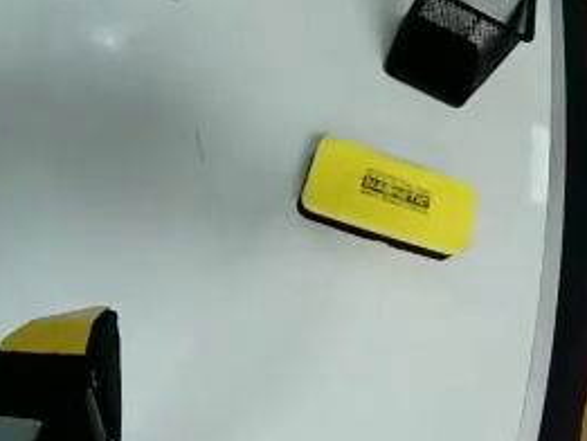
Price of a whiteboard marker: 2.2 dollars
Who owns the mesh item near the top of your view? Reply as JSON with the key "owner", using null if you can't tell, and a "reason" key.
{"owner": null, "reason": "A photo can't show who owns it."}
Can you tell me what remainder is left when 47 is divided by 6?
Dividing 47 by 6 leaves a remainder of 5.
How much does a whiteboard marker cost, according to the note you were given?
A whiteboard marker costs 2.2 dollars.
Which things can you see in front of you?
I can see a yellow and black magnetic eraser, part of a black mesh holder, a white surface, and what looks like part of my black and yellow gripper.
Checking: how far is the eraser at 390,196 from my camera right now, in meters?
0.288
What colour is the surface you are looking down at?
White or pale grey
